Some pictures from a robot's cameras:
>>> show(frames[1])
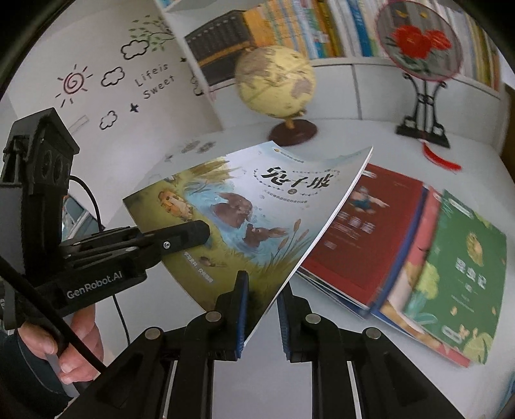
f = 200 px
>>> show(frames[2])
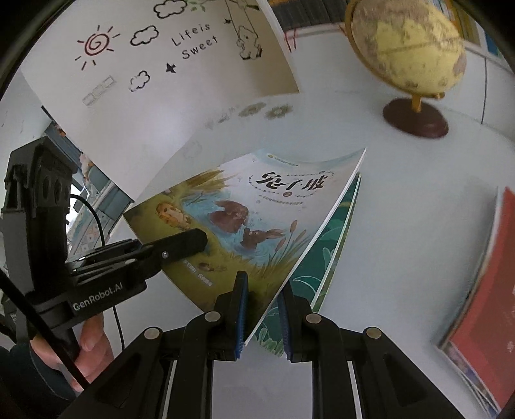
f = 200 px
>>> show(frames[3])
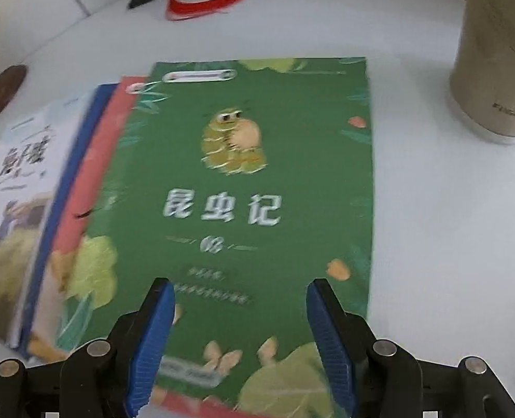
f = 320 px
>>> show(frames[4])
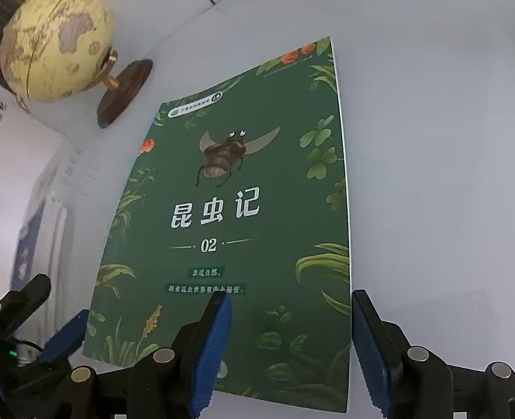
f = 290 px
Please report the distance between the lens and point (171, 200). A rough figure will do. 21 centimetres
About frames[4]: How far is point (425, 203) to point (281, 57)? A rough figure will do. 16 centimetres
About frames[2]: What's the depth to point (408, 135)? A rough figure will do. 23 centimetres
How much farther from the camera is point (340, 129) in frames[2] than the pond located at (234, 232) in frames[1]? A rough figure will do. 15 centimetres
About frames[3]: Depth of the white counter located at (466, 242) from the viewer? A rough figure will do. 15 centimetres
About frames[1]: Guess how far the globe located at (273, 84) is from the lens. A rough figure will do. 32 centimetres
